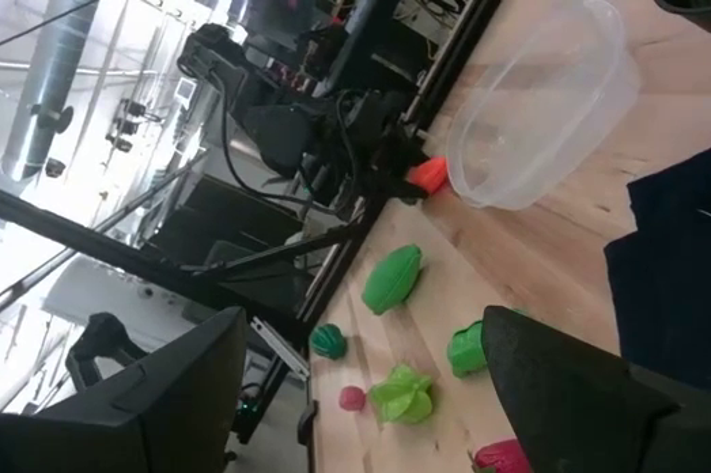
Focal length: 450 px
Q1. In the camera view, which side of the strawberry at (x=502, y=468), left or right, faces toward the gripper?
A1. Left

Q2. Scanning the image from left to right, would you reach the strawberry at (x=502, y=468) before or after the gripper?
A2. After

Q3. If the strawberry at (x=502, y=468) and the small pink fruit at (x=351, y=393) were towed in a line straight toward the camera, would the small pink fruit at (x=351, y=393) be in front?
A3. No

